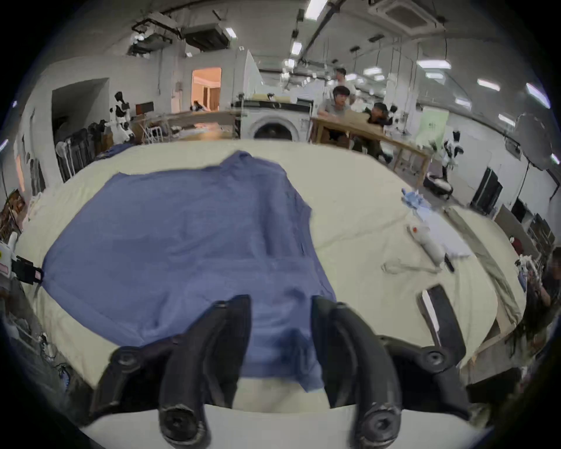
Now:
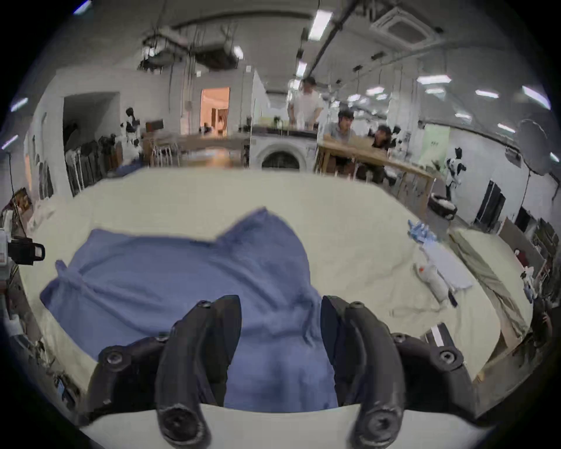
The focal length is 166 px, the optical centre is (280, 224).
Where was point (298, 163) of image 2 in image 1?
[291, 135]
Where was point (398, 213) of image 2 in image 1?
[392, 182]
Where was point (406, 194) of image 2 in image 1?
[401, 171]
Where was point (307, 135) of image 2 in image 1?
[300, 108]
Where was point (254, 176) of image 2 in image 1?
[247, 144]
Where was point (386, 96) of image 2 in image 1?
[383, 77]
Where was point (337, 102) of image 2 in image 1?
[332, 80]
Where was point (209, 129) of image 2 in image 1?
[200, 107]
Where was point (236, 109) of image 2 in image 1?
[228, 87]
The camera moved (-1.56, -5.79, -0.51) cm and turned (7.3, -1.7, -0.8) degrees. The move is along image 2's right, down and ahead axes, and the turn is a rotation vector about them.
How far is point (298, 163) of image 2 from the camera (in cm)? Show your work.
Match in image 1: (291, 135)
Lens distortion: too large to triangulate
Depth by eye ≈ 143.1 cm
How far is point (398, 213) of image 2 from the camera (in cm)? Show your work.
Match in image 1: (392, 182)
Lens distortion: too large to triangulate
Depth by eye ≈ 64.9 cm
